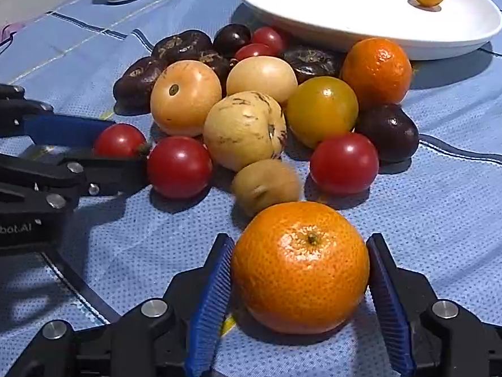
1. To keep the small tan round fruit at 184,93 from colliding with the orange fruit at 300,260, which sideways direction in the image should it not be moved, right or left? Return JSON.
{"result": "right"}
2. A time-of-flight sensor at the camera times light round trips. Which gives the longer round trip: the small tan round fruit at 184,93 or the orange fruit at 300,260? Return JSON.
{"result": "the small tan round fruit"}
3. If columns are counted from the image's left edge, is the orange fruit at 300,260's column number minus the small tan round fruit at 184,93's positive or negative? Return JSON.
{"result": "positive"}
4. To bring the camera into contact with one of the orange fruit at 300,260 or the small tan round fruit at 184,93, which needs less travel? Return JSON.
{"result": "the orange fruit"}
